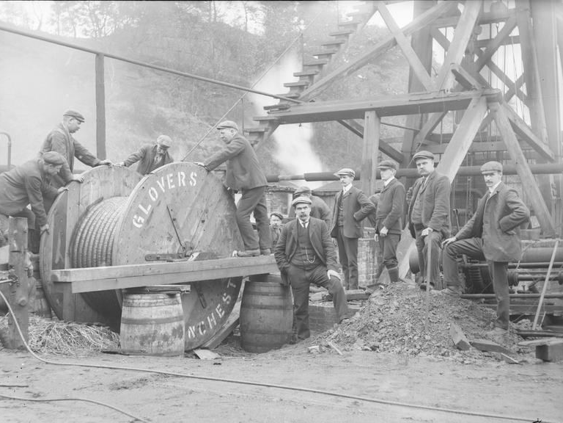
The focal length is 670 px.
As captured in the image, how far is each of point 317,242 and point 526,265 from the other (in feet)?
9.24

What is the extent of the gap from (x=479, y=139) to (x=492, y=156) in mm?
1072

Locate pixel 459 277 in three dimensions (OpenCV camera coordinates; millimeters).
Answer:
(2399, 895, 8995)

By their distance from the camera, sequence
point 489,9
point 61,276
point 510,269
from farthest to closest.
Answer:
point 489,9 > point 510,269 > point 61,276

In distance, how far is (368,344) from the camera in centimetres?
788

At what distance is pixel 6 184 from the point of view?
811 cm

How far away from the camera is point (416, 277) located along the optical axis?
10.5 m

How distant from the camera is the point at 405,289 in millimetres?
8825

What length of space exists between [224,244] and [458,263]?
332cm

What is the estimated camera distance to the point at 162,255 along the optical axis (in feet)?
27.7

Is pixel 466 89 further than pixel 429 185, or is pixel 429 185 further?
pixel 466 89

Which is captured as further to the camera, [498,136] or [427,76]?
[498,136]

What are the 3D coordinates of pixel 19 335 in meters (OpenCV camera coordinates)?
(-2.77, 1.31, 7.01)

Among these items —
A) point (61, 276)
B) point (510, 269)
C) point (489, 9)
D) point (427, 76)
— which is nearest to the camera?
point (61, 276)

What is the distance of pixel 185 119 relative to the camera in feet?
99.1

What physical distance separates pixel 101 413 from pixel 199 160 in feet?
74.9

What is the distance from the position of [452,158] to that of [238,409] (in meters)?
7.33

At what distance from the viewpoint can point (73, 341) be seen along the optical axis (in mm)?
7556

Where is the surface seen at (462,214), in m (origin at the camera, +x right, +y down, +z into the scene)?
(3.78, 0.05, 13.90)

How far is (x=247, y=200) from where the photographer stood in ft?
31.5

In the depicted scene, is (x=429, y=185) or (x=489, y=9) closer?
(x=429, y=185)

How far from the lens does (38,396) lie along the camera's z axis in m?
5.48

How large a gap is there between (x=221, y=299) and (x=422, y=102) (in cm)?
545
